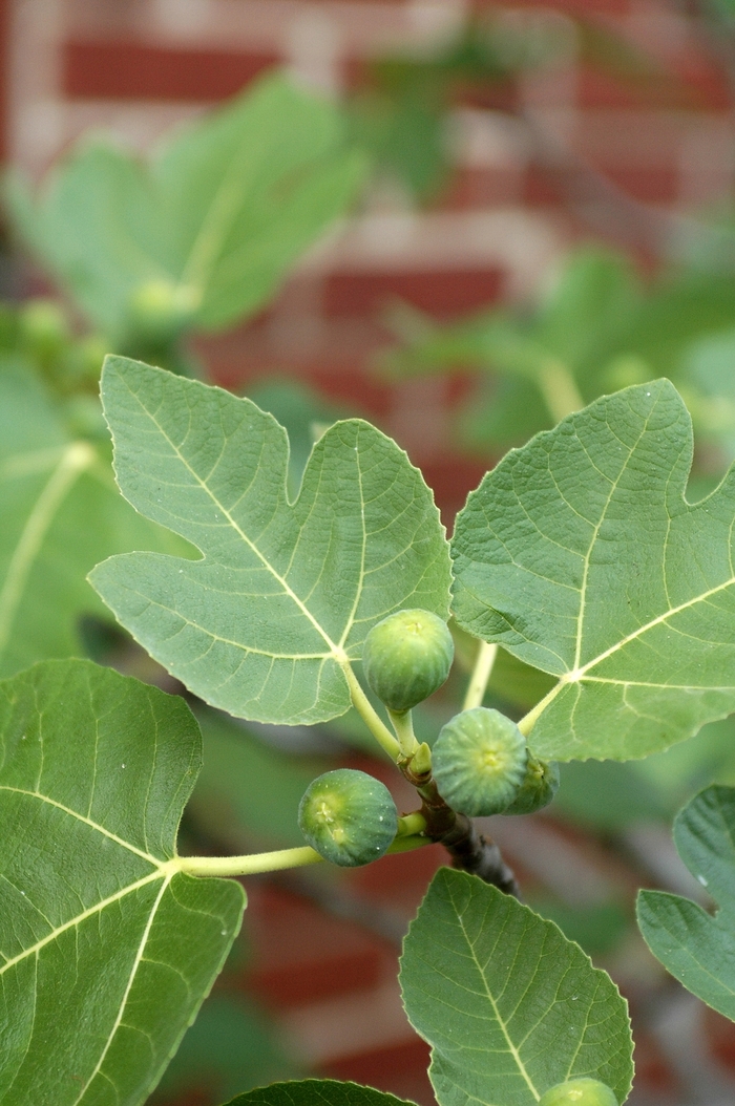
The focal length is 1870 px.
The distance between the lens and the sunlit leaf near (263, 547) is 21.9in.
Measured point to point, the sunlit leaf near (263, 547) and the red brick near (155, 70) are 40.7in apart.
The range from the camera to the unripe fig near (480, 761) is 20.3in.
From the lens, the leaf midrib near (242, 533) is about 21.8in away.
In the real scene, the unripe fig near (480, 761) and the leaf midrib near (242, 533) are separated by 4.0in, point to point.
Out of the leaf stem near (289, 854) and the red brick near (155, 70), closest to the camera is the leaf stem.
